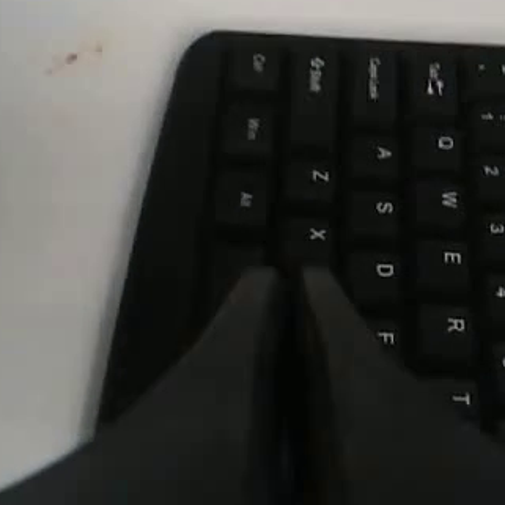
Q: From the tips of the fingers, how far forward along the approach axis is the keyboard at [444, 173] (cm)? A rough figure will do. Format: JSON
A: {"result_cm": 11}
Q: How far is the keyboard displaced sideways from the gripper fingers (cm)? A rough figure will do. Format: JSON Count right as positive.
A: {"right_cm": 5}
